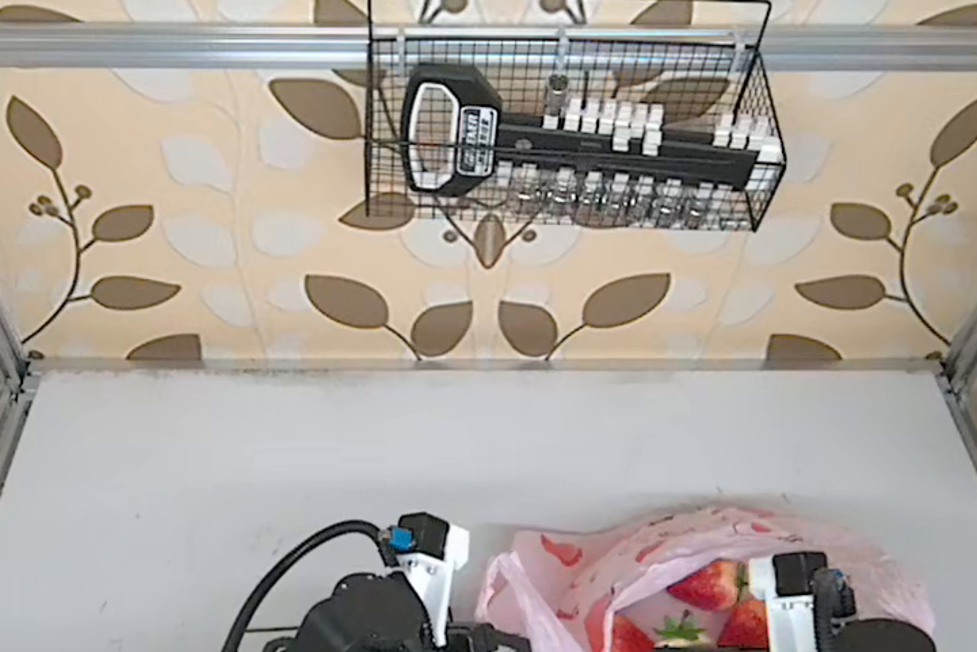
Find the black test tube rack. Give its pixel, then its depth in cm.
(581, 156), 86.6 cm
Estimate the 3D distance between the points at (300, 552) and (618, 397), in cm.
59.9
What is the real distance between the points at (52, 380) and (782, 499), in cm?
87.9
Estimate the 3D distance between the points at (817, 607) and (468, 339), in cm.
72.2
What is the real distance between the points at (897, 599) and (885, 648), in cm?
7.3
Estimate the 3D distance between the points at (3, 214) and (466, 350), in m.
0.558
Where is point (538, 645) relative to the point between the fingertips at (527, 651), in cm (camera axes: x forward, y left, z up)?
0.9, -0.9, 0.3
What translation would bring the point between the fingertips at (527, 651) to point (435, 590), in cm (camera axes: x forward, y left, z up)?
-6.5, 7.1, 5.4
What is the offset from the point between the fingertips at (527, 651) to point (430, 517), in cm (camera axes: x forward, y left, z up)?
-5.4, 7.5, 10.5
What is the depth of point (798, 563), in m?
0.690
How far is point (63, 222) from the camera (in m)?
1.115
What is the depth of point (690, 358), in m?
1.258
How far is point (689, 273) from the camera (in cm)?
116.4
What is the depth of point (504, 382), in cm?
123.2
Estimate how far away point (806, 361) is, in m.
1.257
